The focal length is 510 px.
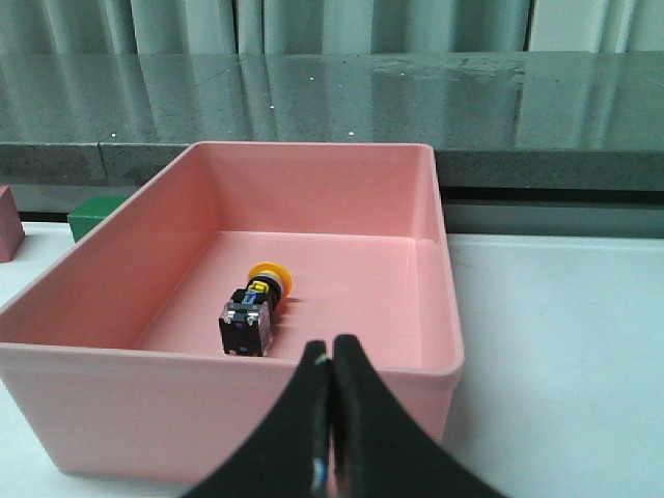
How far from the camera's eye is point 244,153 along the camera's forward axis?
20.30 inches

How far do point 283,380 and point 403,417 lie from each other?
0.161m

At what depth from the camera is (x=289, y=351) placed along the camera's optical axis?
381 millimetres

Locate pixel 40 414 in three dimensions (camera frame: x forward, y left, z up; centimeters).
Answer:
(27.0, 15.1, -9.3)

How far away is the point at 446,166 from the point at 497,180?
52 mm

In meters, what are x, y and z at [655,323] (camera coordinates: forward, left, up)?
(0.406, -0.257, -0.068)

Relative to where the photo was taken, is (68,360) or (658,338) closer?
(68,360)

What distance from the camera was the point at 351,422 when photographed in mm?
79

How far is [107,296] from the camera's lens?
35.8cm

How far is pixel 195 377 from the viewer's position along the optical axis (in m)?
0.240

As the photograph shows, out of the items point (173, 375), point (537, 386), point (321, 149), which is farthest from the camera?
point (321, 149)

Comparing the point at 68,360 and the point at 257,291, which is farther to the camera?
the point at 257,291

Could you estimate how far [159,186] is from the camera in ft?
1.427

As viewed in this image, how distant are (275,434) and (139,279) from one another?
0.353 m

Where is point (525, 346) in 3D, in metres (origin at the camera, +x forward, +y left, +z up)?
(0.386, -0.148, -0.082)

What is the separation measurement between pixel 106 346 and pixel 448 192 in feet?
1.158

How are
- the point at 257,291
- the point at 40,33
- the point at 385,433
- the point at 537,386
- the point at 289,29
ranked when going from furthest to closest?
the point at 40,33, the point at 289,29, the point at 257,291, the point at 537,386, the point at 385,433

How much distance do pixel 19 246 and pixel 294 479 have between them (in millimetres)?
582

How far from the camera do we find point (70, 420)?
0.270 metres

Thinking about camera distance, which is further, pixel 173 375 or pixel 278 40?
pixel 278 40

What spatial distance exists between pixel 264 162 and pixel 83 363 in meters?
0.309

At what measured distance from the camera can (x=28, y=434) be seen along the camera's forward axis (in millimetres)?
324

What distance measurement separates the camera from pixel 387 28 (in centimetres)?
109.1
